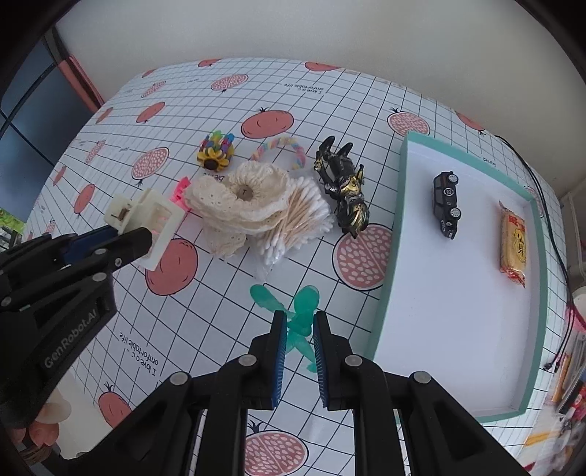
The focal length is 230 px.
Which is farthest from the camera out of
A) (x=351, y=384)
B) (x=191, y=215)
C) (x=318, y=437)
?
(x=191, y=215)

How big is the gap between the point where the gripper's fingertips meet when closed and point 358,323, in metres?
0.076

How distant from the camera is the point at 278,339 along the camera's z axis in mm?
87

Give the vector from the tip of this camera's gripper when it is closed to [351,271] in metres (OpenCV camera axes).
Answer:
(0.049, -0.020, 0.063)

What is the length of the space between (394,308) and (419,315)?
2.8 centimetres

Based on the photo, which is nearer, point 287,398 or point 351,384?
point 351,384

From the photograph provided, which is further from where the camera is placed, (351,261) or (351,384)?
(351,261)

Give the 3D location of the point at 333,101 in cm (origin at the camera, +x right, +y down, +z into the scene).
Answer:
(5.4, -20.9, 25.9)

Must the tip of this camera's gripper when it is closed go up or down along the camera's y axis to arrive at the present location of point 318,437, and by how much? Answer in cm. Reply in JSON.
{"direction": "down", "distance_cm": 12.0}

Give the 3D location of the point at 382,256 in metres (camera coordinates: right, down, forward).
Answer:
(0.081, 0.004, 0.197)

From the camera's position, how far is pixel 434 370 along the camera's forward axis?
161mm

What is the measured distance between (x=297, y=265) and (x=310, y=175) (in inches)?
3.66

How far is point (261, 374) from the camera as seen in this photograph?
68 mm

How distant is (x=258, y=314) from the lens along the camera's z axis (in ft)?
0.581

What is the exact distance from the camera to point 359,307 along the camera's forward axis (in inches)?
7.23

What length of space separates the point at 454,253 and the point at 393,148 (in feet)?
0.473

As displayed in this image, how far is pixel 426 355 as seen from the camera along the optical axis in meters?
0.167

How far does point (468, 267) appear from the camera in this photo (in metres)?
0.180

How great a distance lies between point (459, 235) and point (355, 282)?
5.13 inches

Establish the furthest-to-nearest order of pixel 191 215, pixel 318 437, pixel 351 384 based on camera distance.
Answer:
1. pixel 191 215
2. pixel 318 437
3. pixel 351 384

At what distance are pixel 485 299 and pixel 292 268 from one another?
204mm

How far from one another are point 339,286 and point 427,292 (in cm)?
8.6

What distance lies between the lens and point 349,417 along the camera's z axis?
0.487 ft

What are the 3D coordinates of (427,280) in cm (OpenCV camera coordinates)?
(12.4, 2.6, 18.4)

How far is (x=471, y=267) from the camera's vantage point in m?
0.179

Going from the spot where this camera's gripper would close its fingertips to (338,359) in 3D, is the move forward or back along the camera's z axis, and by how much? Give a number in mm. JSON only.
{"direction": "back", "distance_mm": 53}
